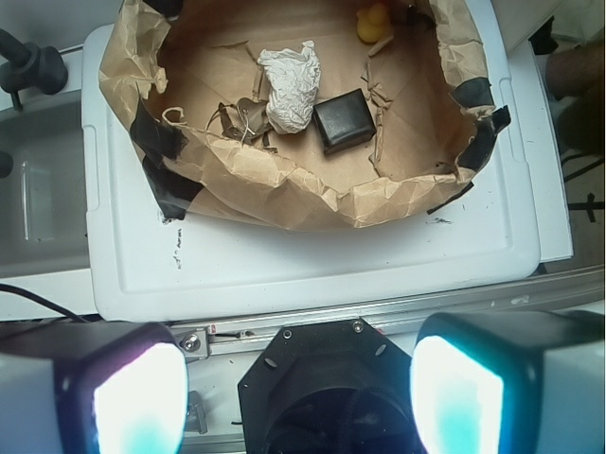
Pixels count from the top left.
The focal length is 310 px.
Between the white paper at pixel (289,85) and the white lid at pixel (312,256), the distance is 14.5 centimetres.
The range from the camera to the white lid at pixel (312,256) is 28.3 centimetres.
A straight line from point (533,149) to the black wallet at pixel (343,119) would be 18.6 centimetres long.
The black wallet at pixel (343,119) is at a depth of 26.7 centimetres.
